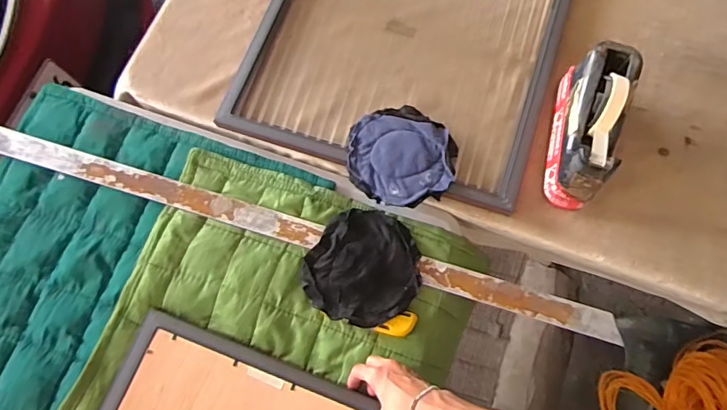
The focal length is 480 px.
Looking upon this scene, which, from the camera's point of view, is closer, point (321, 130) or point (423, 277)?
point (423, 277)

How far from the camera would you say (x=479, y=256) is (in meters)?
0.694

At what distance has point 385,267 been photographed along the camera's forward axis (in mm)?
660

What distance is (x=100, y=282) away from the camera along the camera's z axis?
2.310 feet

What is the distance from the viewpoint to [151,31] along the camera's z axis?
815mm

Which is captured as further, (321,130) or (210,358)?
(321,130)

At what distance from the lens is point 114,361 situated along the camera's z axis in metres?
0.659

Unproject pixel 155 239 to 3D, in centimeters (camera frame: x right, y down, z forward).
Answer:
(-29.4, 4.9, 69.8)

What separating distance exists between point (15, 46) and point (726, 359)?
5.079 feet

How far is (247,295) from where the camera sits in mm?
671

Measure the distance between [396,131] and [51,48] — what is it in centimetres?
90.0

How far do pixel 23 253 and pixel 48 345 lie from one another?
0.141m

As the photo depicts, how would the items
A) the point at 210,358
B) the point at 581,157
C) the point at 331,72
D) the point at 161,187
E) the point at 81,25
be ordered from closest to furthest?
the point at 581,157 < the point at 210,358 < the point at 161,187 < the point at 331,72 < the point at 81,25

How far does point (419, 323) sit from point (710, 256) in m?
0.412

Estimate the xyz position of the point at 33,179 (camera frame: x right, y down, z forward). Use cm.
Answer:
(-49.2, -3.9, 74.1)

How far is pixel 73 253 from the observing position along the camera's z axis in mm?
713

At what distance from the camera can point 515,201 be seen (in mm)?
662

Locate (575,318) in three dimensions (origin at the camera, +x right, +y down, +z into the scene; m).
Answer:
(0.291, 0.155, 0.643)

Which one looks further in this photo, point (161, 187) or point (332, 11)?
point (332, 11)

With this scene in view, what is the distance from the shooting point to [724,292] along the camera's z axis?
62.3cm

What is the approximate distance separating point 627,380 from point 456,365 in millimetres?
517

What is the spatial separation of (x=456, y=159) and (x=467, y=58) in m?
0.190

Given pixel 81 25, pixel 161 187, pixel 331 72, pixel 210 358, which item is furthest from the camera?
pixel 81 25
